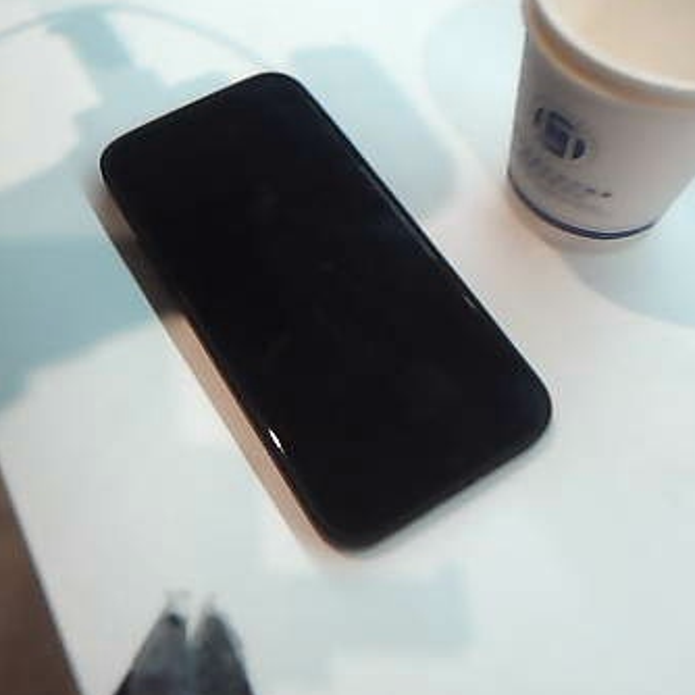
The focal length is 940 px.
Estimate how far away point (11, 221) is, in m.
0.333
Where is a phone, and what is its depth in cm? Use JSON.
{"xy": [321, 300], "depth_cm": 30.0}
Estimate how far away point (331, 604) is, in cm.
26.1
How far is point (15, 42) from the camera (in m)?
0.379
